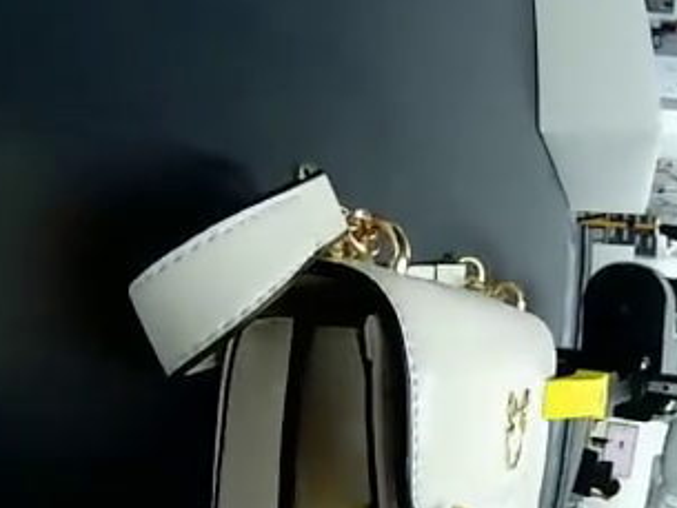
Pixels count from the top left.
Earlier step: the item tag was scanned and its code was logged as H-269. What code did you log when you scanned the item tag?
H-269

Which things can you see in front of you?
I can see a white handbag with gold rings, a yellow block-like piece, a pale box-like object and some assorted equipment.

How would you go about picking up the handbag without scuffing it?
Grip it gently by the strap.

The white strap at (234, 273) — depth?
It's 87 millimetres away.

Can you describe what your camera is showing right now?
An open white handbag with gold hardware lies on a dark surface, with a cluttered area of equipment along the right side.

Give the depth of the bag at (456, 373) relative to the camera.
About 117 millimetres from the camera.

